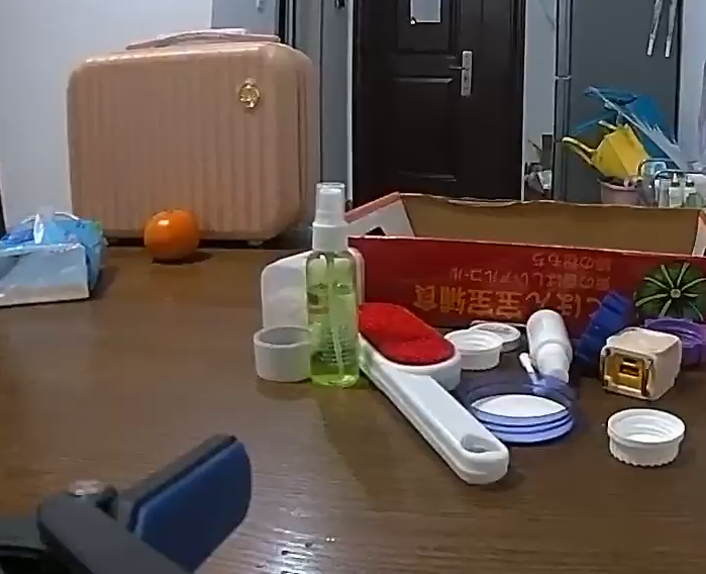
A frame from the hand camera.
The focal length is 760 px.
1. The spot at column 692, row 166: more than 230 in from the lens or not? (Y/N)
N
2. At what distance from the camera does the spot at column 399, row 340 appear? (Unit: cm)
About 48.1 cm
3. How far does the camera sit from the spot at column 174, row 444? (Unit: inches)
About 16.4 in
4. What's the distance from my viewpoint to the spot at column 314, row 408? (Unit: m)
About 0.455 m
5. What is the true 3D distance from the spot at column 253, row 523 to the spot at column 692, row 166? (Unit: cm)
About 273.7 cm
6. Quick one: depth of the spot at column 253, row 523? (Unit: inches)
About 13.2 in
